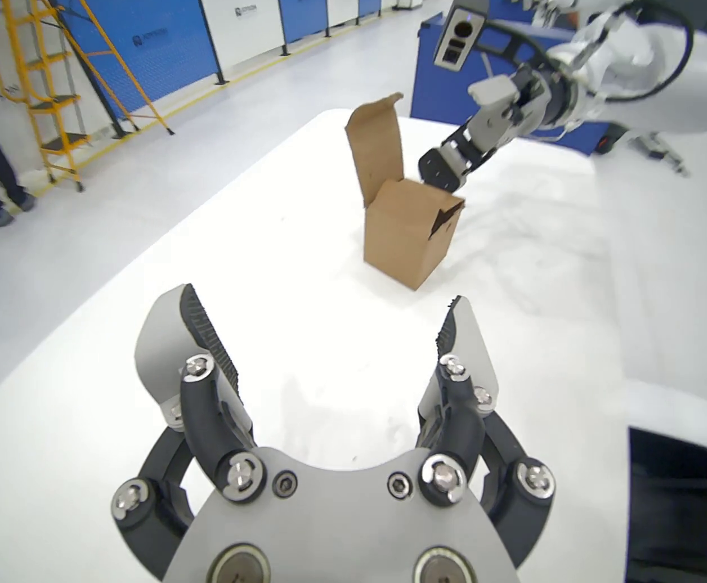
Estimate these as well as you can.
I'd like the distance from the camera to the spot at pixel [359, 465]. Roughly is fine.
approximately 0.22 meters
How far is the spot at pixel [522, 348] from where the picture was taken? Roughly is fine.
approximately 0.28 meters
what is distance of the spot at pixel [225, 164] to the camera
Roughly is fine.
approximately 1.84 meters
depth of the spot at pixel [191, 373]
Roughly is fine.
approximately 0.07 meters
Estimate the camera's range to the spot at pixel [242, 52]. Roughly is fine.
approximately 3.08 meters
